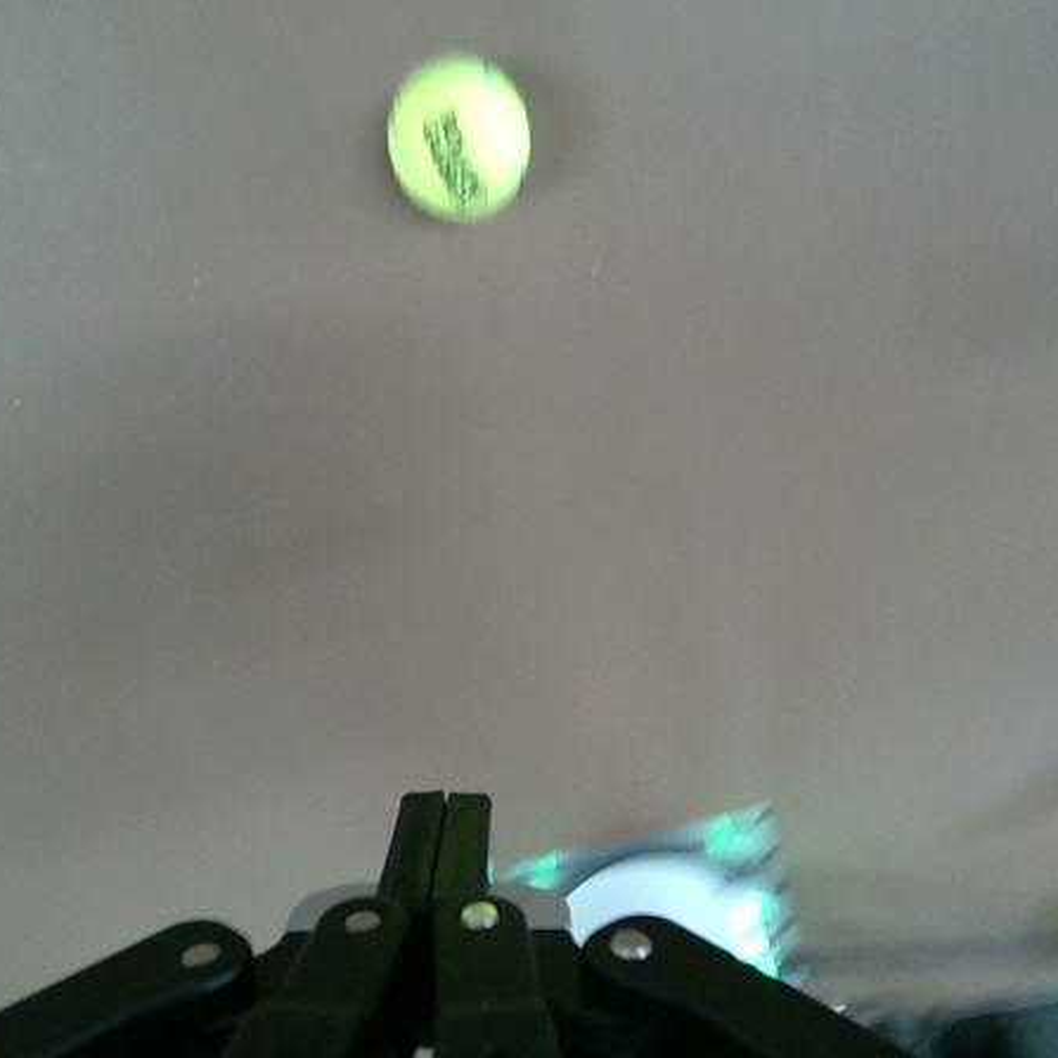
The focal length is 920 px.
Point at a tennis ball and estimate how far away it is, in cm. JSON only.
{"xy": [457, 124], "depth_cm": 42.0}
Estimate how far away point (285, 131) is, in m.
0.465
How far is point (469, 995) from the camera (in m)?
0.097
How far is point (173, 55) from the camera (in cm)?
44.8
